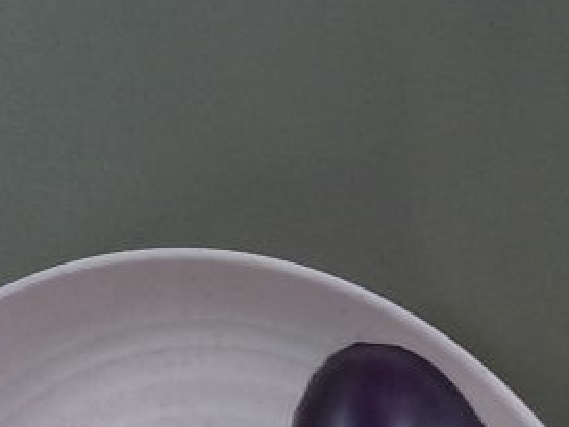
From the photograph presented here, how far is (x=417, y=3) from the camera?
251 millimetres

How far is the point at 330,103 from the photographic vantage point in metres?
0.254

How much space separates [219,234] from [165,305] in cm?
2.7

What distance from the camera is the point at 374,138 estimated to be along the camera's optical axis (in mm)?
249

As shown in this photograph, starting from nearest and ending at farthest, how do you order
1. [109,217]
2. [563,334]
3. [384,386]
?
[384,386] → [563,334] → [109,217]

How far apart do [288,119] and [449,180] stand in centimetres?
4.6

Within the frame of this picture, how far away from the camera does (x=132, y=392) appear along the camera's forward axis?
0.251 m

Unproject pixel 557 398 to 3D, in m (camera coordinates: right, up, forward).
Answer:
(0.065, -0.044, 0.225)

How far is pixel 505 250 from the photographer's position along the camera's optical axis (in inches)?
9.23

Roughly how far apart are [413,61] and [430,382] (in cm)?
9.1

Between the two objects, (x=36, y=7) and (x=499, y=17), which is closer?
(x=499, y=17)

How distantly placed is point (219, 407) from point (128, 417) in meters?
0.025

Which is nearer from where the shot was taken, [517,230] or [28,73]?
[517,230]

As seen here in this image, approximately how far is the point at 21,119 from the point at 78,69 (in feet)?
0.071

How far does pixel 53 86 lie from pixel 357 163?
92 mm

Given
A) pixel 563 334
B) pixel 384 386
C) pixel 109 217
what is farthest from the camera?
pixel 109 217

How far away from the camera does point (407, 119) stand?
0.247m

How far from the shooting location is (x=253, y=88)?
261mm

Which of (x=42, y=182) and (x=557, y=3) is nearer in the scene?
(x=557, y=3)

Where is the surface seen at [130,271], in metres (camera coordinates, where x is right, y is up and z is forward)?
(-0.037, -0.014, 0.236)

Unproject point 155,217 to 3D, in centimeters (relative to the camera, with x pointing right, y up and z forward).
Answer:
(-3.5, -0.1, 26.4)

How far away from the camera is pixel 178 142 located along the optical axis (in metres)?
0.265

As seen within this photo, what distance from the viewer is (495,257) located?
0.771 feet
